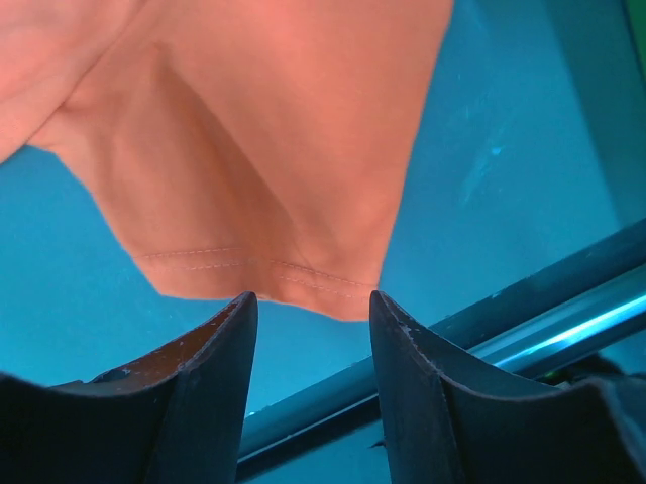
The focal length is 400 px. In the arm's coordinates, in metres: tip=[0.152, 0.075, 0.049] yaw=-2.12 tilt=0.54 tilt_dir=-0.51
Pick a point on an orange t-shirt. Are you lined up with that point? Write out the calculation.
Orange t-shirt: at (236, 133)
Spot straight below the gripper: (316, 260)
Error right in the picture ~ -0.033 m
Error up in the picture ~ 0.057 m
Picture right, in the arm's axes = (cos(yaw), sin(yaw)) = (cos(-2.12), sin(-2.12)) = (-0.522, -0.853)
Picture up, in the arm's axes = (-sin(yaw), cos(yaw)) = (0.853, -0.522)
Move = error right * picture right + error up * picture up = -0.033 * (-0.522, -0.853) + 0.057 * (0.853, -0.522) = (0.066, -0.002) m
Goal = tip + move = (0.152, 0.075) + (0.066, -0.002) = (0.218, 0.073) m
Distance to move = sqrt(0.066**2 + (-0.002)**2) = 0.066 m
Lined up (within 0.02 m)? 0.066 >= 0.02, so no
